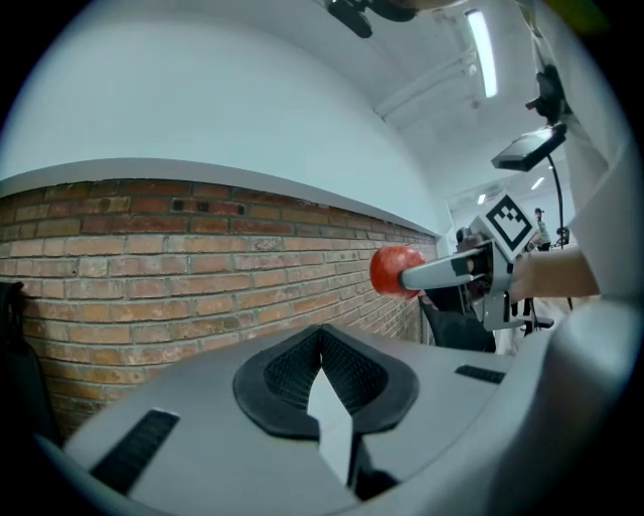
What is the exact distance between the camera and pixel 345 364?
0.08 metres

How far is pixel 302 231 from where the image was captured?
0.59 meters

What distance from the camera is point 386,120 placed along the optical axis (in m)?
1.40

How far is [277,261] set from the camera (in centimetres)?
50.8

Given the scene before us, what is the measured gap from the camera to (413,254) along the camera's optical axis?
0.18 m

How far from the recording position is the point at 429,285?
14.0cm

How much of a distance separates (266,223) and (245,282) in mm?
211

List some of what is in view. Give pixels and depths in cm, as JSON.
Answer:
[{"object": "red ball", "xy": [395, 269], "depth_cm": 17.2}]

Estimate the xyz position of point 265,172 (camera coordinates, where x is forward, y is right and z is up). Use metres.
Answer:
(0.372, -0.151, 0.226)

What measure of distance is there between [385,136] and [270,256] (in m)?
1.59

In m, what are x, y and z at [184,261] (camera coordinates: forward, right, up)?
(0.332, -0.369, -0.017)

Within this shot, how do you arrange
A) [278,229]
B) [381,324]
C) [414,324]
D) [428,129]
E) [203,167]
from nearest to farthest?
[203,167] < [278,229] < [381,324] < [414,324] < [428,129]

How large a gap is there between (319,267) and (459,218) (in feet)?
23.49

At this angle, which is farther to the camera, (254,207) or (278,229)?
(278,229)

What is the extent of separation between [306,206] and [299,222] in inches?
3.43

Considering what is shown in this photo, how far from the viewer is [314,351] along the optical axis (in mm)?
96

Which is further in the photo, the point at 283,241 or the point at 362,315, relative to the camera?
the point at 362,315

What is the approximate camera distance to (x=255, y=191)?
487 mm
